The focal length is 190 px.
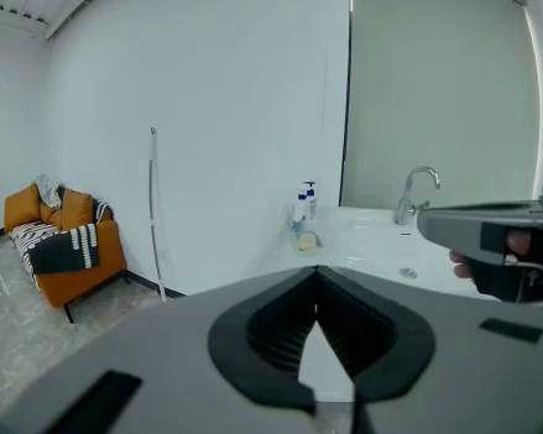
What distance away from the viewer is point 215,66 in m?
0.741

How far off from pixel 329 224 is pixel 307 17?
3.126ft

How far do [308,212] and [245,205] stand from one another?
0.337 m

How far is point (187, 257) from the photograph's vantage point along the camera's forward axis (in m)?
1.175

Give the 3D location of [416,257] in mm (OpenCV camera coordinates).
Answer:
(570, 195, 622)

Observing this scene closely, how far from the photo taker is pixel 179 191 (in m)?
1.026

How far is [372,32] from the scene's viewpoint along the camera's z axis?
0.588m

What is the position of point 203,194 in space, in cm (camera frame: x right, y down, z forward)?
(-35.7, -10.8, 98.4)

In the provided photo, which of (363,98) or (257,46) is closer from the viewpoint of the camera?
(257,46)

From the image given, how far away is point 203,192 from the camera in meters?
0.979

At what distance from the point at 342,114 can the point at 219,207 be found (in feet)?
2.429

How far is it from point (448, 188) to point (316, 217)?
818 mm

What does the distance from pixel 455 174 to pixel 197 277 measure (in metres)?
1.689

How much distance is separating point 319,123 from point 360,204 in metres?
0.511

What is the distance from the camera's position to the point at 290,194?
84.5 cm

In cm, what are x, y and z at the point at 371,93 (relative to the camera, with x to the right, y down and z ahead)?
(49.4, -62.9, 72.1)

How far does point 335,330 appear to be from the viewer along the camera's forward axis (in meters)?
0.093

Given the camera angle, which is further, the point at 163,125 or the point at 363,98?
the point at 163,125

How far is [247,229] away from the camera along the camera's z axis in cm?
97.0

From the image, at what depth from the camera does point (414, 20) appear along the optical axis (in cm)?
46.8

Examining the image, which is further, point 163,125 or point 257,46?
point 163,125
